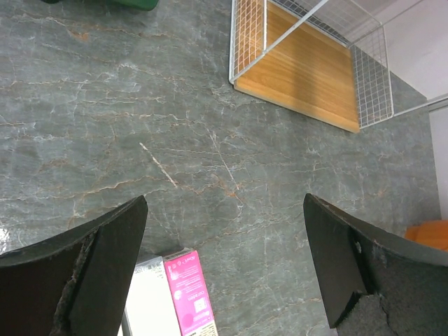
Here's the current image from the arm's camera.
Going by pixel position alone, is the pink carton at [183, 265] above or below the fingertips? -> below
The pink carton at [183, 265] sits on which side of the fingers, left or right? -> left
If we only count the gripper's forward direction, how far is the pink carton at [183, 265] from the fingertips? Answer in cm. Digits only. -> 2.3
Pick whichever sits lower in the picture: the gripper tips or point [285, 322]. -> point [285, 322]
